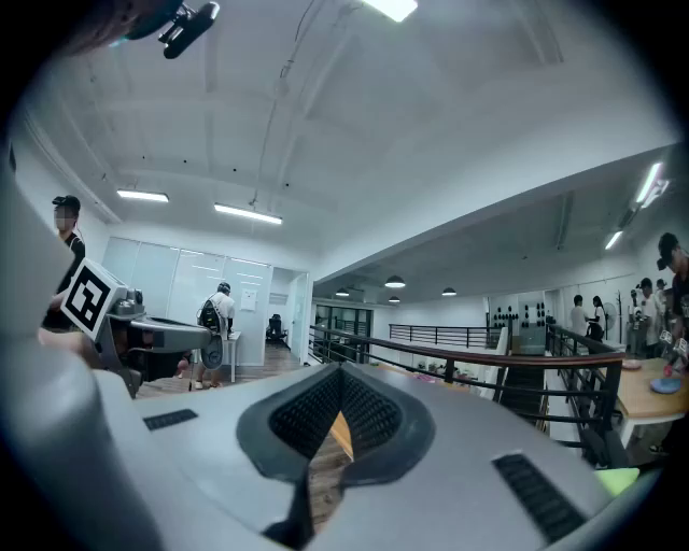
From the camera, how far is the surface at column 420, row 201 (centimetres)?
158.9 cm

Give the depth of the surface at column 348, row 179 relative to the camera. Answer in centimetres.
271.7 cm

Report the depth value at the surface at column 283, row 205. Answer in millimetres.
3253 mm

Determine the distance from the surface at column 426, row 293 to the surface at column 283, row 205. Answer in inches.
237.0 in

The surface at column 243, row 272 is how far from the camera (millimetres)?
3251 mm

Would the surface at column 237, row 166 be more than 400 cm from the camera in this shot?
no

